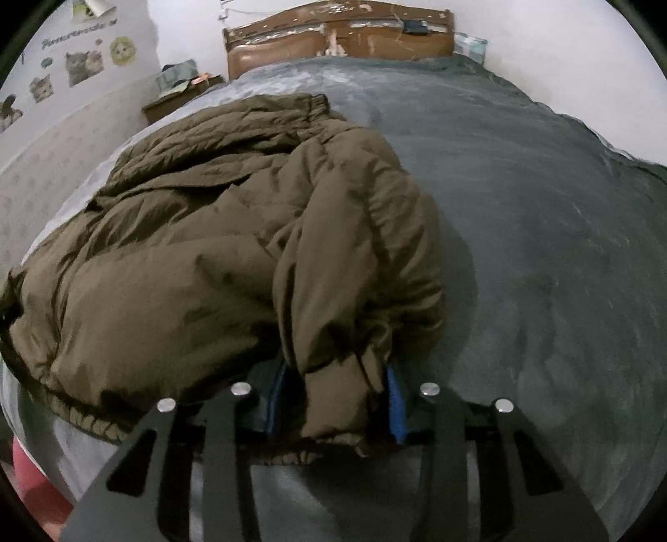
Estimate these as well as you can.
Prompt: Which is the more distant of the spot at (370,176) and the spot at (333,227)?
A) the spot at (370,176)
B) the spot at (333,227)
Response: A

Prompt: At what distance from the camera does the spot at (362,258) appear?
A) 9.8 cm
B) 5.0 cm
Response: A

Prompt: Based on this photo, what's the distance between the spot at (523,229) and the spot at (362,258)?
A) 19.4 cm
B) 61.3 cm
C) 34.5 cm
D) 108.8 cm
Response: A

